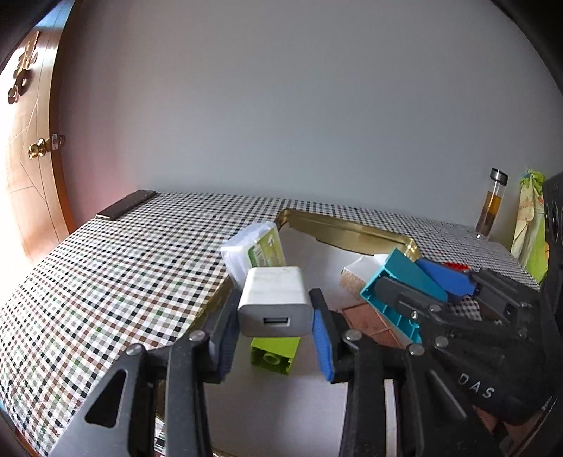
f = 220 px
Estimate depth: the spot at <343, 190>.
As far as I can tell, the spot at <343, 190> is 480 mm from the camera.
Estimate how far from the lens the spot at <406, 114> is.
The distance between the lens and the spot at <406, 114> is 365 mm.
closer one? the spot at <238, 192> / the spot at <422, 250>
Between the spot at <238, 192> and the spot at <422, 250>, the one that comes first in depth is the spot at <422, 250>.
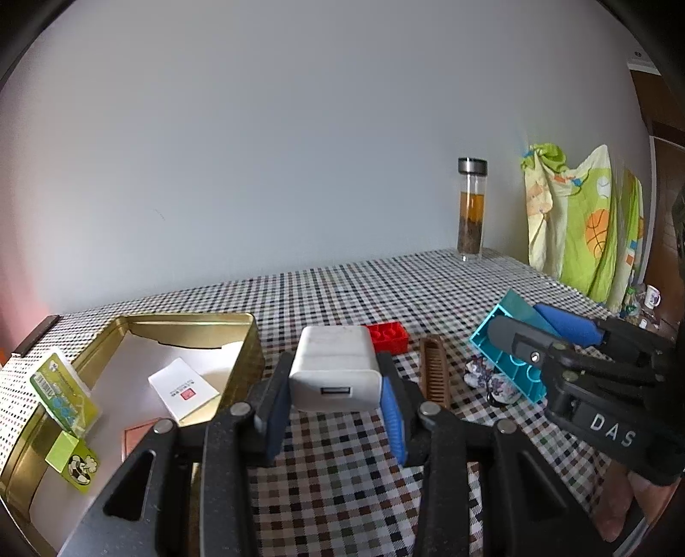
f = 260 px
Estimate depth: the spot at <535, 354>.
As far as I can tell, the spot at <535, 354> is 94 mm from the camera.
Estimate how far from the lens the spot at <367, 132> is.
The distance between the lens and the spot at <367, 132> is 413 mm.
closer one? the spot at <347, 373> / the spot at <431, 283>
Between the spot at <347, 373> and the spot at <431, 283>, the one that comes first in depth is the spot at <347, 373>.
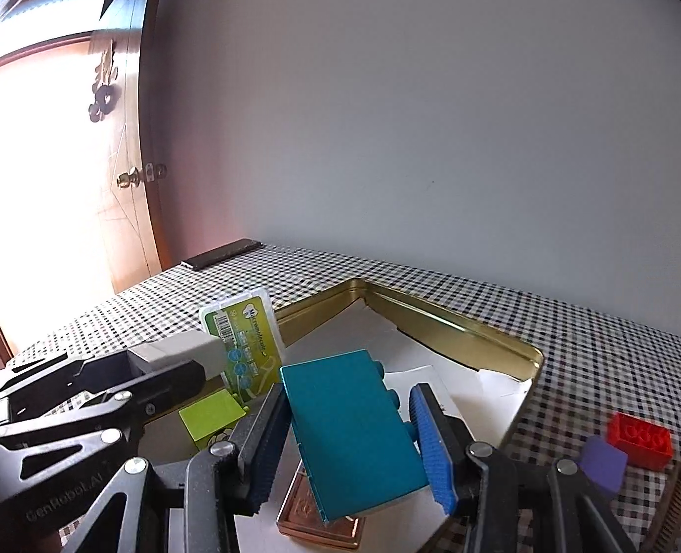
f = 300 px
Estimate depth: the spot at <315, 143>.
As far as I can tell, the spot at <315, 143> is 516 mm from the camera.
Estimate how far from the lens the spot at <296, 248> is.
The distance between the lens and the spot at <296, 248> is 592 mm.
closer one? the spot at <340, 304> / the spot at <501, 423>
Between the spot at <340, 304> and the spot at <501, 423>, the one that comes first in depth is the spot at <501, 423>.
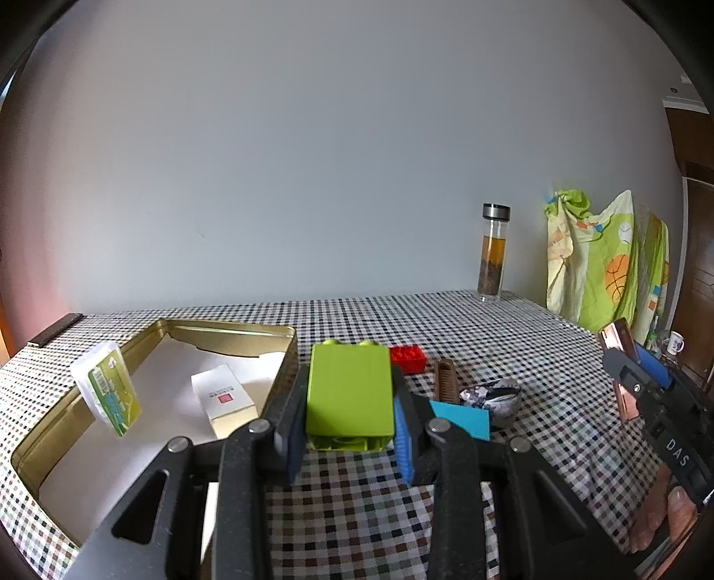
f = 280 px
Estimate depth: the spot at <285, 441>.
As far as I can tell, the spot at <285, 441> is 72 mm from the camera.
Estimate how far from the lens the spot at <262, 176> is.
The distance between the lens and the spot at <262, 176> is 445 mm.
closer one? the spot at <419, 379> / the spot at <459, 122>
Between the spot at <419, 379> and the spot at <459, 122>, the one that comes first in depth is the spot at <419, 379>.
